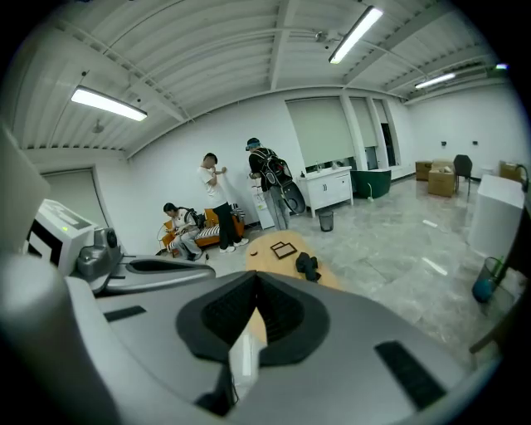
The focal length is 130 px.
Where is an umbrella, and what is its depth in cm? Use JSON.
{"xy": [307, 266], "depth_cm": 64.6}
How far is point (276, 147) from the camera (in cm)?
228.9
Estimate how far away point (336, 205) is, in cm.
238.4
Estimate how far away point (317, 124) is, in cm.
230.7
